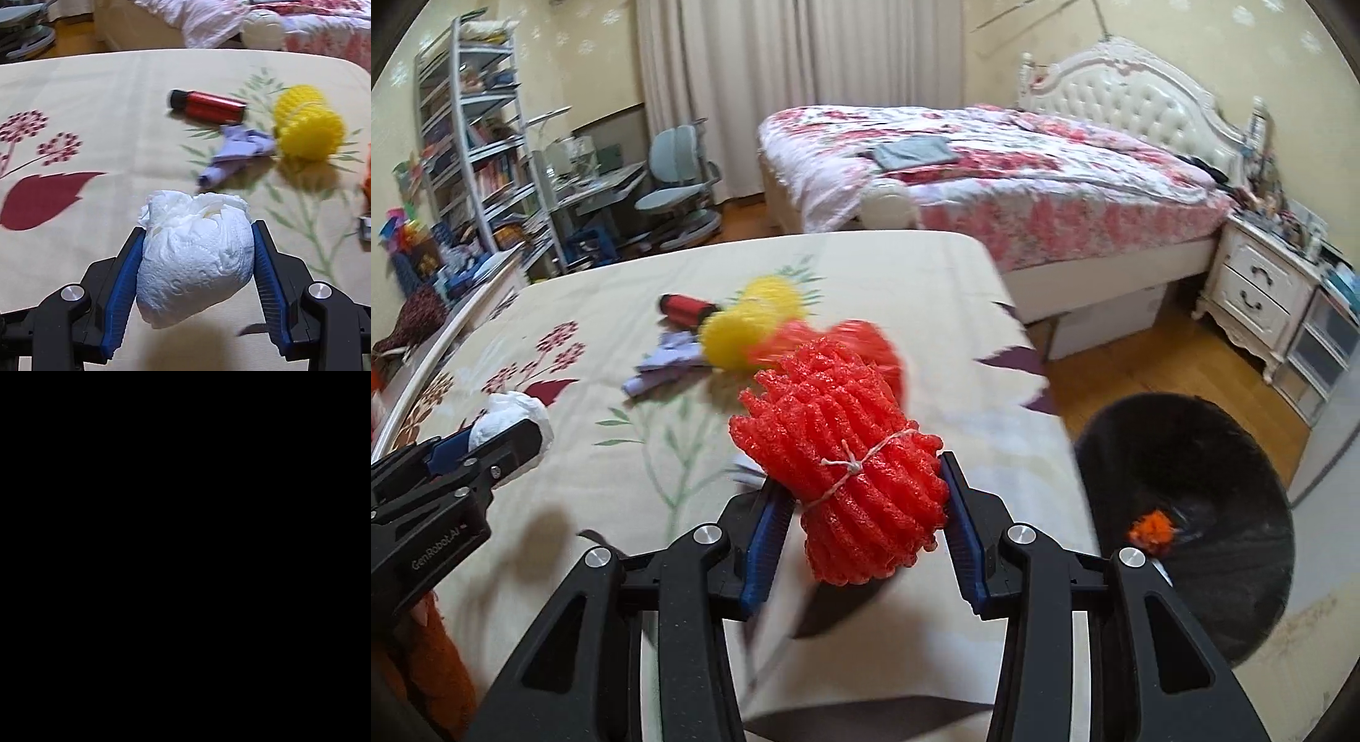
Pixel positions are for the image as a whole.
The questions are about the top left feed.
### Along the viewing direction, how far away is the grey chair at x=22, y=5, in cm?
Approximately 193.8cm

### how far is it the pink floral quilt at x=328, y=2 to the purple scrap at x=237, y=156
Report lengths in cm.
Approximately 82.0cm

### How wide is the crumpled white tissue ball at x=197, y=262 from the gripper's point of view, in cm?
Approximately 3.8cm

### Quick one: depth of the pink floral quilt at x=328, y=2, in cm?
Approximately 78.3cm

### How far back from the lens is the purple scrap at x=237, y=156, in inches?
Approximately 8.5in

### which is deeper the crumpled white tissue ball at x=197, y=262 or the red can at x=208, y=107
The red can

